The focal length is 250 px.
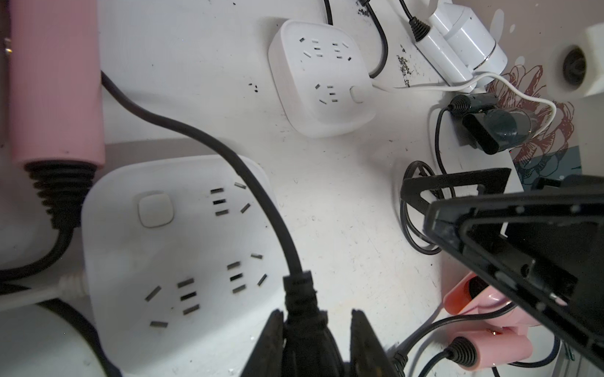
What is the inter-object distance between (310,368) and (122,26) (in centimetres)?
21.9

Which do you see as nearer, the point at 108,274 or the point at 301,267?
the point at 301,267

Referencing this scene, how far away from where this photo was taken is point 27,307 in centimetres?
12.4

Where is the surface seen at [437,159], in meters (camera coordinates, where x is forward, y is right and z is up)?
(0.330, 0.188, 0.037)

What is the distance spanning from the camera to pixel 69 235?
0.132 meters

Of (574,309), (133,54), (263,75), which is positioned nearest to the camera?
(574,309)

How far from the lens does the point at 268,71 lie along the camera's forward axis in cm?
22.4

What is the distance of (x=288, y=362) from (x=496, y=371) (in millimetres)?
329

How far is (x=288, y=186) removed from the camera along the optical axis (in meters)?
0.209

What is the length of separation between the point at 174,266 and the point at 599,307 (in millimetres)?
177

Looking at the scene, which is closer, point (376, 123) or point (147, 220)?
point (147, 220)

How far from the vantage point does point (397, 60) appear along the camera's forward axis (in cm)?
34.4

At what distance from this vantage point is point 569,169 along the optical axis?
0.461 metres

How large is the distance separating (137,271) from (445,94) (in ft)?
1.495

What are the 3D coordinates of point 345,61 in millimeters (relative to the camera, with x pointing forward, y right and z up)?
(237, 43, 116)

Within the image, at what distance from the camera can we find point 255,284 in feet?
0.491

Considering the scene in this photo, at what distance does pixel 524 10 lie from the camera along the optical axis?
0.469 m

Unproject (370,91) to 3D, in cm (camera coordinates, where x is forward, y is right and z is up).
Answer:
(24.6, 7.0, 9.2)

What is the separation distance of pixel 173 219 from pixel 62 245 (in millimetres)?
53

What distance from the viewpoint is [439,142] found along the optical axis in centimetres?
35.3

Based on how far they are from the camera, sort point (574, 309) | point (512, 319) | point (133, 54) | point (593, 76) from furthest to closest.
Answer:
point (512, 319)
point (133, 54)
point (593, 76)
point (574, 309)

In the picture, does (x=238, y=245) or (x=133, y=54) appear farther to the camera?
(x=133, y=54)

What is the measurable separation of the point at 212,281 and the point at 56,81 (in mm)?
118
